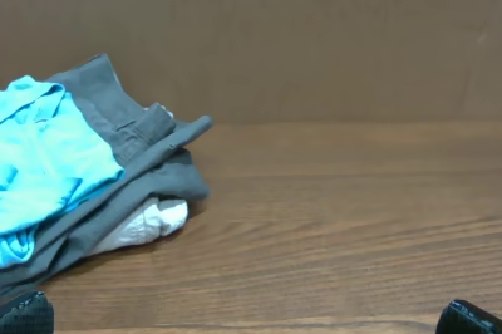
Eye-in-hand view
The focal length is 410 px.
Best lateral move for the gripper to clear the cloth at x=3, y=156: right.
To reach the cloth at x=3, y=156, the garment at x=144, y=136 would have to move horizontally in the image, toward the left.
